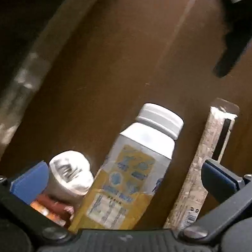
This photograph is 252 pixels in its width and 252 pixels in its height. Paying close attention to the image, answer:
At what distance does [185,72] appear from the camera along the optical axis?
25.0cm

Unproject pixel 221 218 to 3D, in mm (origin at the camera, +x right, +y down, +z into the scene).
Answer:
(30, 30, 68)

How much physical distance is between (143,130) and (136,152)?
20 millimetres

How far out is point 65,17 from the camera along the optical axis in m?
0.18

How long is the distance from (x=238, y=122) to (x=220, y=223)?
0.643 feet

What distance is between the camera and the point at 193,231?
0.206 ft

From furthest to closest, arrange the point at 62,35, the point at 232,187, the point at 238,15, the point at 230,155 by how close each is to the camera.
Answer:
the point at 230,155 → the point at 62,35 → the point at 238,15 → the point at 232,187

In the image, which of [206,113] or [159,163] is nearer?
[159,163]

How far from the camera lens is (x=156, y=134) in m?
0.20

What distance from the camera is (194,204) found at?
0.22m

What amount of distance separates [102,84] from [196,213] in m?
0.17

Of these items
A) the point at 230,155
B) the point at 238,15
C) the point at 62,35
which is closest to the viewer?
the point at 238,15

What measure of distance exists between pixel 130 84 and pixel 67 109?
0.242ft

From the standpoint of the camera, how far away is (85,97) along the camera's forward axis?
0.26 meters

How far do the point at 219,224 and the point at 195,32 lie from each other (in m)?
0.24

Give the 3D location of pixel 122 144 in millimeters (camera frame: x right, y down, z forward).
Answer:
(-3, 16, 204)

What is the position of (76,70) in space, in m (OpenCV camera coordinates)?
(-0.056, -0.062, 0.263)

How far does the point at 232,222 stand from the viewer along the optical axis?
0.07 m

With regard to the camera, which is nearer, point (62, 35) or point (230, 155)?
point (62, 35)

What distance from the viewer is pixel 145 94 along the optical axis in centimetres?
25.1

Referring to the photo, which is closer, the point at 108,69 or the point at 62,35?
the point at 62,35

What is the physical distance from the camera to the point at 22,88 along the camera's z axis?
0.588ft

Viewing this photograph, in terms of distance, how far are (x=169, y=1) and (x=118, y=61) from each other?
0.338ft
